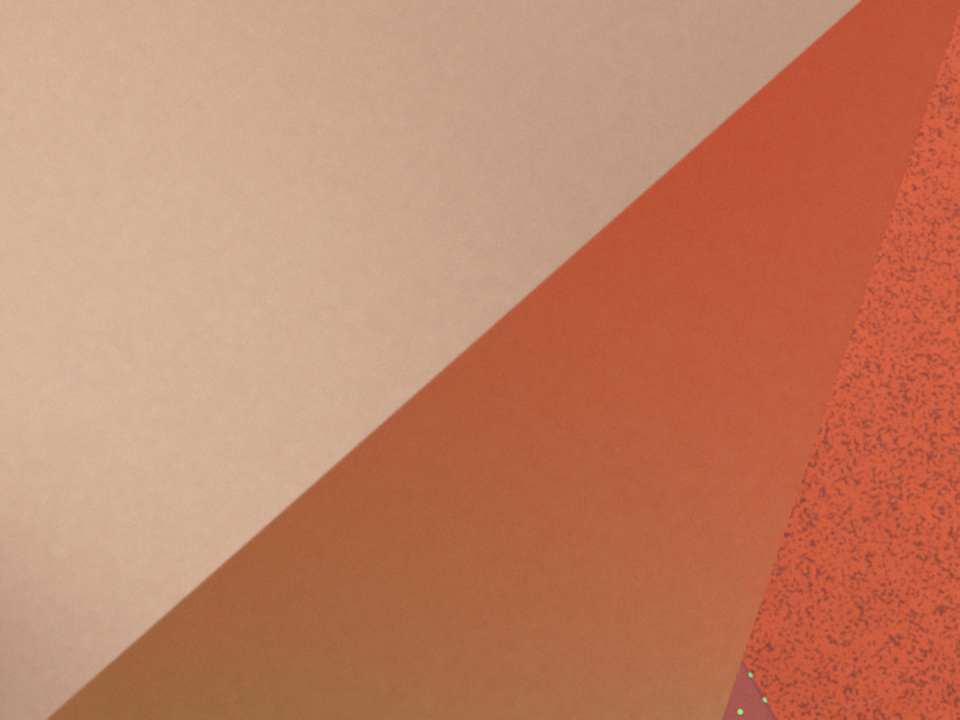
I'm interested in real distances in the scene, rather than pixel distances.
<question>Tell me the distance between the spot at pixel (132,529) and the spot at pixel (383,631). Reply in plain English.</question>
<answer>Close to 3.7 inches.</answer>
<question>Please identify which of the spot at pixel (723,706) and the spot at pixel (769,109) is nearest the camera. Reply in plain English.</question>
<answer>The spot at pixel (769,109) is closest.</answer>
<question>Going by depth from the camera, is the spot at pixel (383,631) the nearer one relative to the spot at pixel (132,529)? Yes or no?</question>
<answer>No.</answer>
